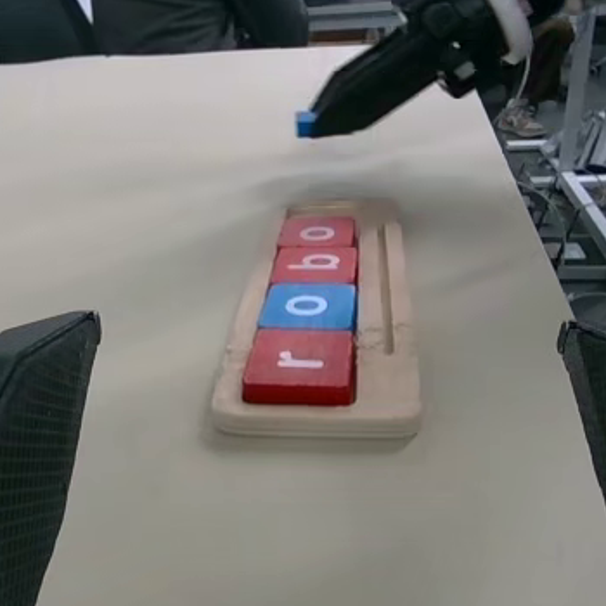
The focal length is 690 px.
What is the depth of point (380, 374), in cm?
20.2
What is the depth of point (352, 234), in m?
0.284
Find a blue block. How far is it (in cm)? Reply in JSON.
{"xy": [293, 305], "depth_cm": 23.1}
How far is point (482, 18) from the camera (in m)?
0.299
